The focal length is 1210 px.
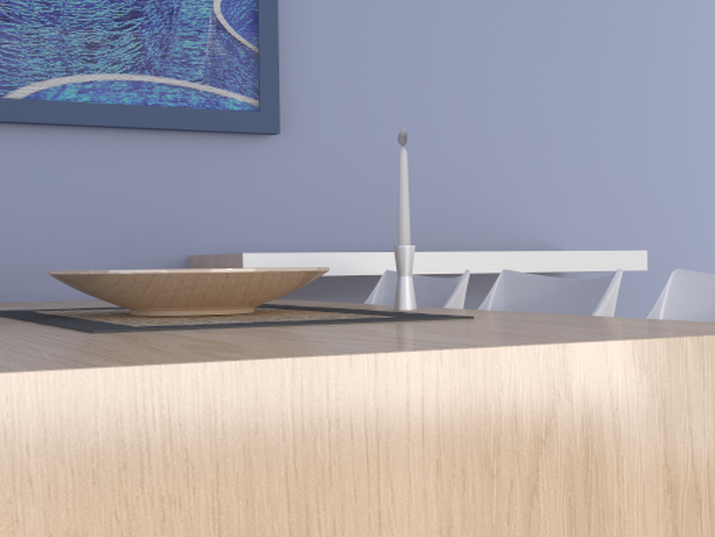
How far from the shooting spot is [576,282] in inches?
97.7

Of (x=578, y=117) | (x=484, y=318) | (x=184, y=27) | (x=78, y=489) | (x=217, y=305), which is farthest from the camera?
(x=578, y=117)

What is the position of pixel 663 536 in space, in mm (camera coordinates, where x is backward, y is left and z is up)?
(-1350, -350, -306)

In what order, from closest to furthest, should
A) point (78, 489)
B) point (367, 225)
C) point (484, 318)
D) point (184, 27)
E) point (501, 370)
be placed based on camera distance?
point (78, 489), point (501, 370), point (484, 318), point (184, 27), point (367, 225)

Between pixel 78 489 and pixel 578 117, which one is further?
pixel 578 117

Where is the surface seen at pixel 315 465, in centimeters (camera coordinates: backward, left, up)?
(-117, 4, -19)

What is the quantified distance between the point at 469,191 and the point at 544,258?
20.1 inches

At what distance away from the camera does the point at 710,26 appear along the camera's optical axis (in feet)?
14.3

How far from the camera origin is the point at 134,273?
1.99 m

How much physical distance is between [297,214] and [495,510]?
2.48 m

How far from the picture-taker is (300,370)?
1169mm

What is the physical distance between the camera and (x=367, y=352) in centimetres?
121

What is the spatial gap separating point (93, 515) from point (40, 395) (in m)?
0.12

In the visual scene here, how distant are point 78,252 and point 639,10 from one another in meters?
2.12

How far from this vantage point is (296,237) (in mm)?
3678

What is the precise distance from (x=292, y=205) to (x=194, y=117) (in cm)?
40

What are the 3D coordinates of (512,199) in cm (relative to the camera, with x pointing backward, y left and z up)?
(-400, -52, 23)

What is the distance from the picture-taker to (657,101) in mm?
4245

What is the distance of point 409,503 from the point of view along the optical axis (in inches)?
47.9

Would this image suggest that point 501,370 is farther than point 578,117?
No

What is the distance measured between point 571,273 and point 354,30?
3.61 feet

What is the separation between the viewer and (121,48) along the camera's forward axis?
3398 mm
